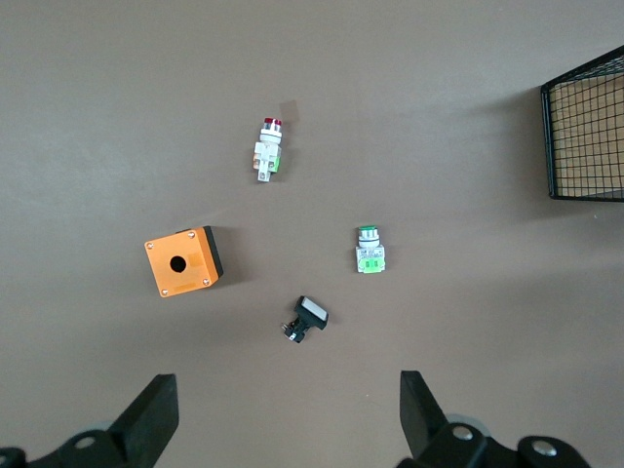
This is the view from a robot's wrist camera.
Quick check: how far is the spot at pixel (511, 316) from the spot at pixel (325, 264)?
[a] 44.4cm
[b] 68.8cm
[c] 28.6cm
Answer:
c
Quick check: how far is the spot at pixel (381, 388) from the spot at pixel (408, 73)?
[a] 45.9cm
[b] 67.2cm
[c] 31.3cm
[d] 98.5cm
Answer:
a
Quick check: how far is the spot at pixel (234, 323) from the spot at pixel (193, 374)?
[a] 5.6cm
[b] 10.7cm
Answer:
b
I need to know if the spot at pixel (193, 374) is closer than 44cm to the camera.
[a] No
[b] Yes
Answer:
a
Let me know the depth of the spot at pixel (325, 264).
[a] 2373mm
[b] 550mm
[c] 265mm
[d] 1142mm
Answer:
b
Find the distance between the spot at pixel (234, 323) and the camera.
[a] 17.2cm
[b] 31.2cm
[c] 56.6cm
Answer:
c
